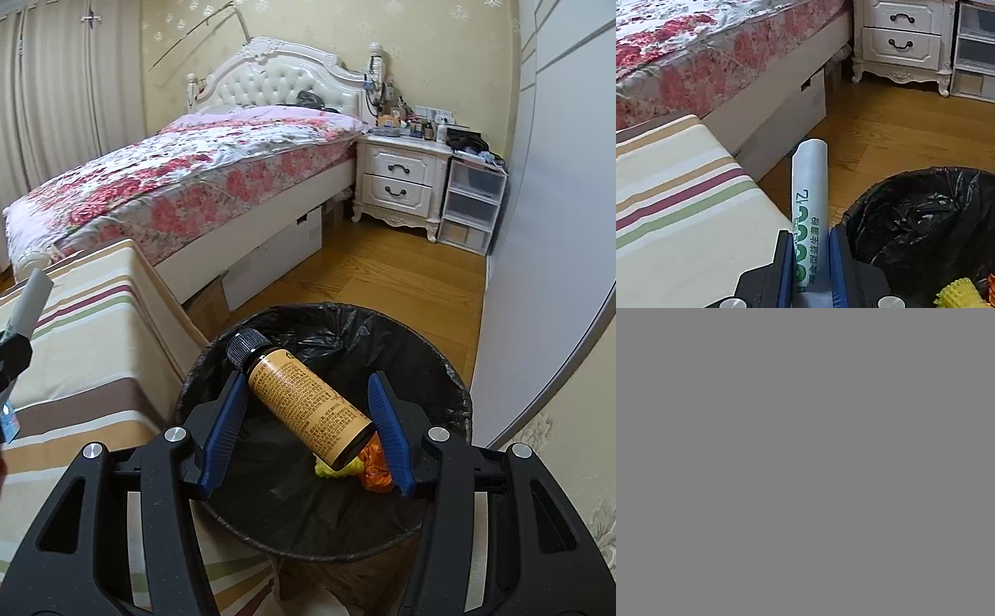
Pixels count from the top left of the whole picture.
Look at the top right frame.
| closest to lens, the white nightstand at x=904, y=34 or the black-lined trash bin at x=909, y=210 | The black-lined trash bin |
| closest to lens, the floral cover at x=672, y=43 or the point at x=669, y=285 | The point at x=669, y=285 |
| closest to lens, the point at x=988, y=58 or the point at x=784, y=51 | The point at x=784, y=51 |
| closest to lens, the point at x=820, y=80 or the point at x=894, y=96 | The point at x=820, y=80 |
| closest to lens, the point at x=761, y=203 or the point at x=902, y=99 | The point at x=761, y=203 |
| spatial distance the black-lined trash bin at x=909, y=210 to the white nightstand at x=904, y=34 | 1.45 metres |
